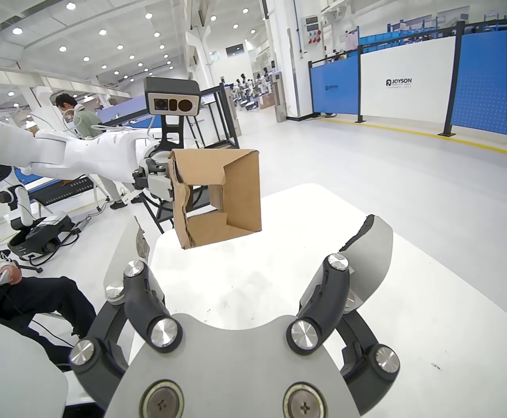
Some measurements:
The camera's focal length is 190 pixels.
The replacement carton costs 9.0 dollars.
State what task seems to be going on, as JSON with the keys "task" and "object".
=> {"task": "holding or moving a box with a robot arm", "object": "open cardboard box"}
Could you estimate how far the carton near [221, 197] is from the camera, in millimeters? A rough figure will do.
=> Approximately 178 mm
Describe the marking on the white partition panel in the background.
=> It has a dark logo with lettering that reads JOYSON.
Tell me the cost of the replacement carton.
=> 9.0 dollars
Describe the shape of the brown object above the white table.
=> It is a boxy, hollow shape with an open side.
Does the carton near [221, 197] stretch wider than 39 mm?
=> Yes
